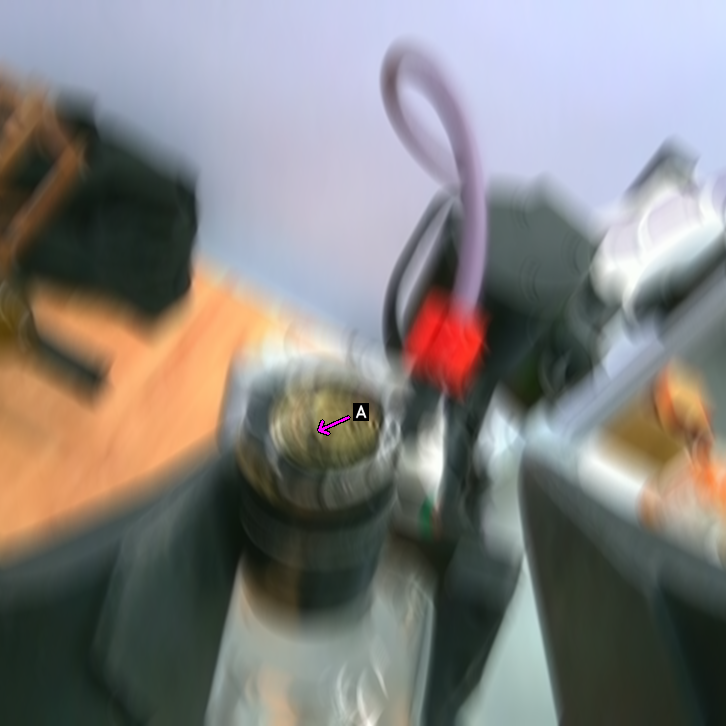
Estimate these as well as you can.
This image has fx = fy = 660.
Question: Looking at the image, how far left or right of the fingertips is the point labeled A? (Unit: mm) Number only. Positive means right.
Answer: -12

